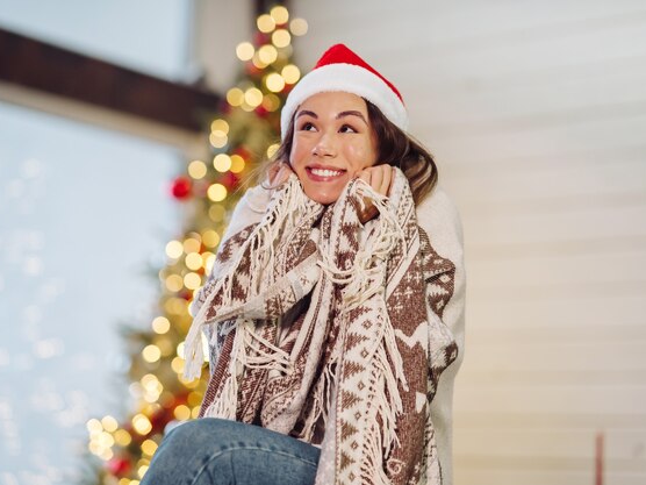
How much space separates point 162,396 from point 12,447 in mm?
577

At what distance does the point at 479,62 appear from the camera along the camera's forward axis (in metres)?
3.67

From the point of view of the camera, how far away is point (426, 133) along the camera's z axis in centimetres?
379

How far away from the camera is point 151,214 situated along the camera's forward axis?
13.0 feet

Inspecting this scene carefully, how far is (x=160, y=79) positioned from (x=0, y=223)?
0.99 metres

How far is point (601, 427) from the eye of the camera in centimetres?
322

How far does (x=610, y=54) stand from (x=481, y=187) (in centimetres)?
69

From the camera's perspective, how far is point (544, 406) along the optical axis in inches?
131

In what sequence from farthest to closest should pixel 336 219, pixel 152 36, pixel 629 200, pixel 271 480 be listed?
pixel 152 36, pixel 629 200, pixel 336 219, pixel 271 480

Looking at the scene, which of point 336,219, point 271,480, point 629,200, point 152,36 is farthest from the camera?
point 152,36

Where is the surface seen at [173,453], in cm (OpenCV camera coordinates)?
(-22, 30, 130)

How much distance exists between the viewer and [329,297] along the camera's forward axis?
159cm

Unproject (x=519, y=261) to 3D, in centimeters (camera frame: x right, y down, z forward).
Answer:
(75, 7, 345)

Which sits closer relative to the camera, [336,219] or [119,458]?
[336,219]

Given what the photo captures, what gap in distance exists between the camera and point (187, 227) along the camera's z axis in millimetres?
3543

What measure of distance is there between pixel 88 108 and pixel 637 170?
2.12m

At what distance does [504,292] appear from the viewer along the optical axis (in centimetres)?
349

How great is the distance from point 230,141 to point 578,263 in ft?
4.65

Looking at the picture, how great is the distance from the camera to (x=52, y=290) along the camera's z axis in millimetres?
3480

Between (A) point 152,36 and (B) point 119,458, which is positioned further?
(A) point 152,36

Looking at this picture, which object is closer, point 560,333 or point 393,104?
point 393,104

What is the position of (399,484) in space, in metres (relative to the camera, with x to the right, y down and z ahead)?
(0.12, 0.37, 1.38)

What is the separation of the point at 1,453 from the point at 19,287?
0.60 metres
